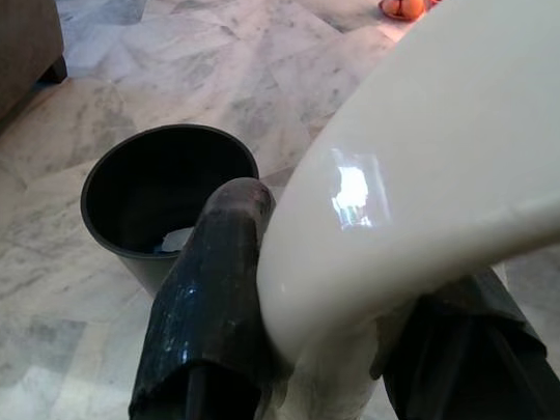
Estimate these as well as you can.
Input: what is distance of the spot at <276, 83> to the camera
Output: I'd say 1.240 metres.
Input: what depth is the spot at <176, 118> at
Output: Around 1.162 metres.
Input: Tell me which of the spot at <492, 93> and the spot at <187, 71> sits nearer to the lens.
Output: The spot at <492, 93> is in front.
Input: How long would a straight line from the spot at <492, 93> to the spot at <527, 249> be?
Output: Around 0.027 metres.
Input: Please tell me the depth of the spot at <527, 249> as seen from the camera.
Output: 0.073 metres.
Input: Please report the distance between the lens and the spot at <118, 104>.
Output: The depth is 1.208 metres.
